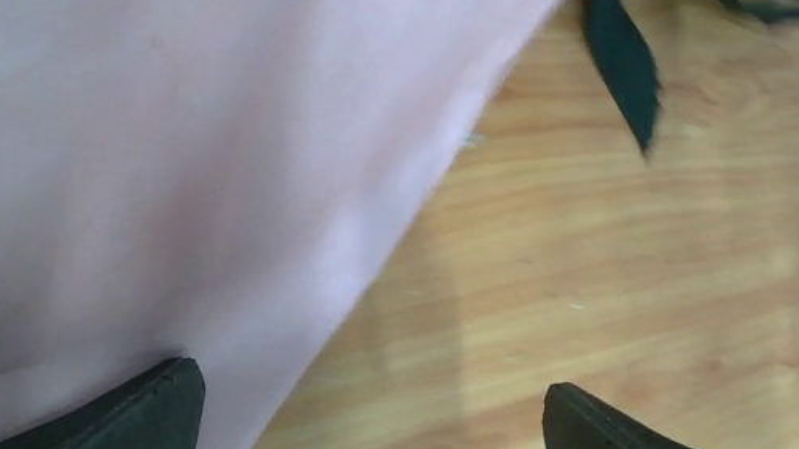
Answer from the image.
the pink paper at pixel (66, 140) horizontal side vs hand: left
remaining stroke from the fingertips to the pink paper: 26 millimetres
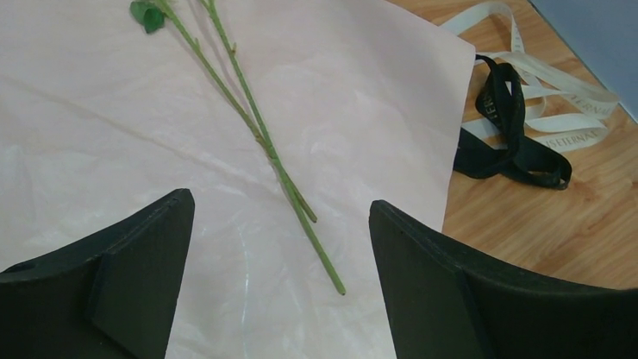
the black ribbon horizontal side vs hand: right
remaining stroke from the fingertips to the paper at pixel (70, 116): 156 millimetres
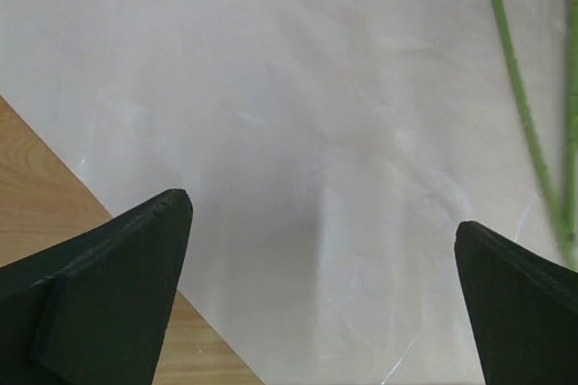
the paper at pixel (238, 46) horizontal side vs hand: left
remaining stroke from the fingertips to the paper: 111 millimetres
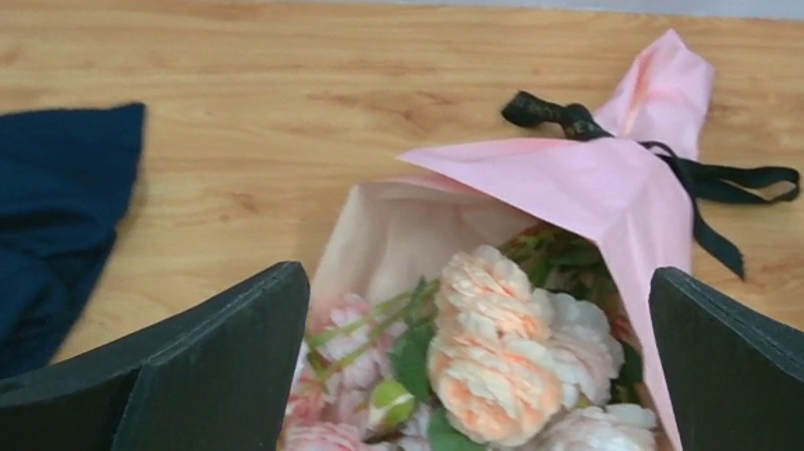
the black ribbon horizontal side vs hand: right
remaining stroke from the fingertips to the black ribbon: 276 millimetres
